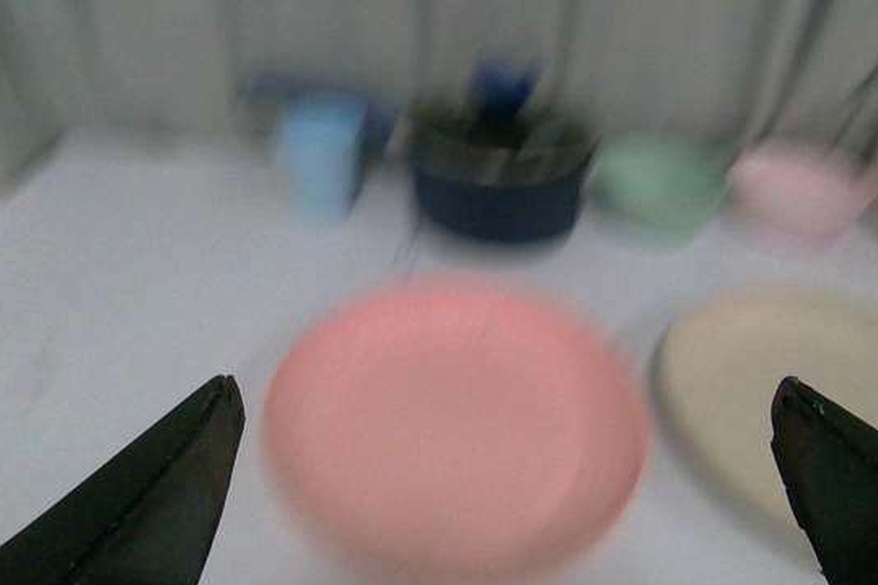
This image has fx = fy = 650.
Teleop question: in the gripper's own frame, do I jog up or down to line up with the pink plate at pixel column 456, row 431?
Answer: down
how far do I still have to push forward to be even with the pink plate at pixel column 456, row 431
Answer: around 18.6 centimetres
